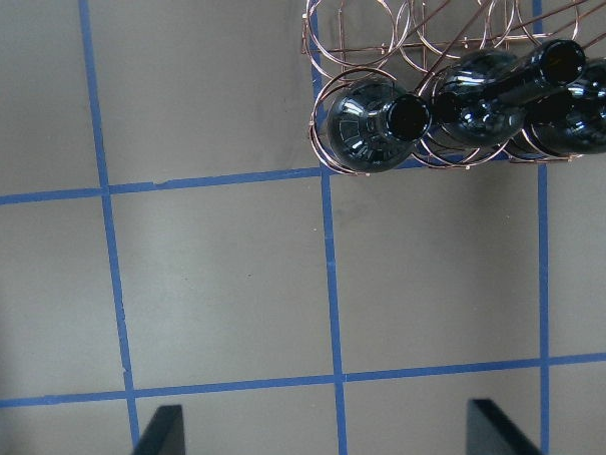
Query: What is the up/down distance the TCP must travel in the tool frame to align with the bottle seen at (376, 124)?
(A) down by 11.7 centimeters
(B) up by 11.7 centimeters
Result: B
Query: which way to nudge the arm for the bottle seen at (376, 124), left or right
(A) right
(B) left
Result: A
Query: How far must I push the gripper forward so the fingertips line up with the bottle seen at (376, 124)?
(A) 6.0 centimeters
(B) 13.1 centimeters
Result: B
